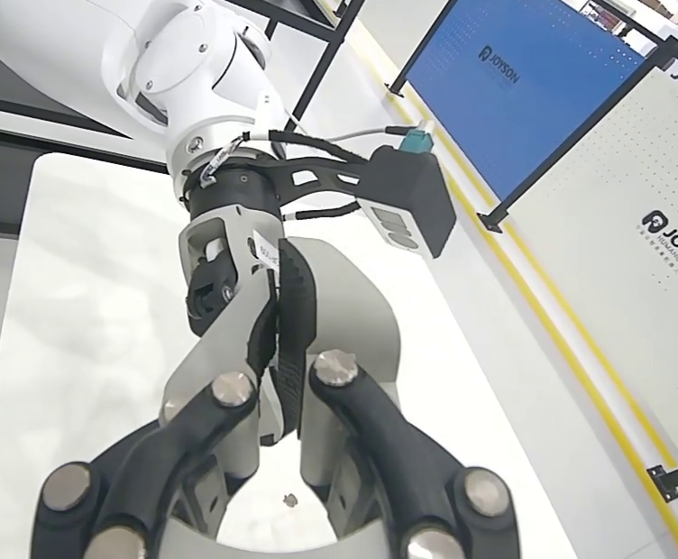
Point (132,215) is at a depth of 0.46 meters.
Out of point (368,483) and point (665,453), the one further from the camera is point (665,453).
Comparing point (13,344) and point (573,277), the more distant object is point (573,277).
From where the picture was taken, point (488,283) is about 1.65 meters away.
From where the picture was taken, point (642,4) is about 3.52 meters away.
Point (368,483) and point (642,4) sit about 4.88 meters from each other.
